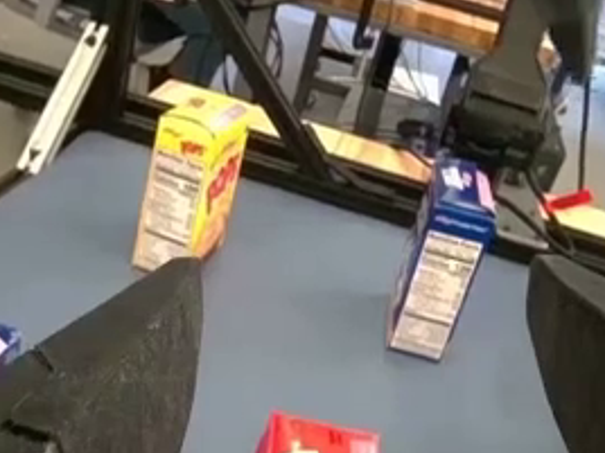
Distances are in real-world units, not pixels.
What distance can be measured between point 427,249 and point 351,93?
8.217 feet

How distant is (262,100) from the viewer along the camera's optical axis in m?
0.671

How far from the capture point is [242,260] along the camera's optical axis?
583 millimetres

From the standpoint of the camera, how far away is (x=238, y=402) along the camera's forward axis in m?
0.454

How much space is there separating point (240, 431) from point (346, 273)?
20.1cm

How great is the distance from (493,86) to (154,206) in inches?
12.05

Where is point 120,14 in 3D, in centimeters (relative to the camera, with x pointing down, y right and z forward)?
(-19.4, -16.5, 66.0)

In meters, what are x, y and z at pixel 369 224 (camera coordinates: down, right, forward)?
(-0.003, 0.062, 0.684)

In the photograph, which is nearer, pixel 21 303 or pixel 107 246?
pixel 21 303

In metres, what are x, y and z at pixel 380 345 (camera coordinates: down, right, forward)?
(0.084, 0.056, 0.532)

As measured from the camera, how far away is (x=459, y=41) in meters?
1.562

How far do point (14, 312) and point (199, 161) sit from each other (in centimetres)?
15.1

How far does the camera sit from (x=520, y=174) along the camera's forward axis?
2.367 ft

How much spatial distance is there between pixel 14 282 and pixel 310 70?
2420 millimetres

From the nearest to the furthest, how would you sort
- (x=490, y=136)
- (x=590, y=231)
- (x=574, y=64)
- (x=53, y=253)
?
1. (x=574, y=64)
2. (x=53, y=253)
3. (x=490, y=136)
4. (x=590, y=231)

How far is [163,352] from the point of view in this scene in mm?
88

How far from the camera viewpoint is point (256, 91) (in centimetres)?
66.9

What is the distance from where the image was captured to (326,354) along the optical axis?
510 millimetres

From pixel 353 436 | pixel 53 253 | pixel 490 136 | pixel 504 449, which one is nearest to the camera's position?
pixel 353 436

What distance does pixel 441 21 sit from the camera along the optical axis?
5.094 ft

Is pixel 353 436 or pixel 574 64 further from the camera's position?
pixel 574 64

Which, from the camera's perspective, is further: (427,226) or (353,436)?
(427,226)

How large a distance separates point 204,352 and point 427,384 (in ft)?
0.503
